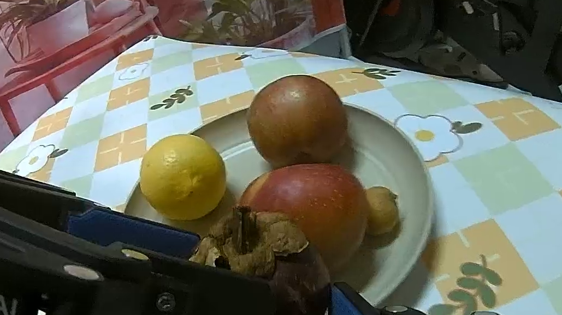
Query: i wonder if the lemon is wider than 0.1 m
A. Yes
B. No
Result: B
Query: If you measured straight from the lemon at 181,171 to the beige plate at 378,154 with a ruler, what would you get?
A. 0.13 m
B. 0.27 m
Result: A
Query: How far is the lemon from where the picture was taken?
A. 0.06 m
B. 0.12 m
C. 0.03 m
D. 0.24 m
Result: D
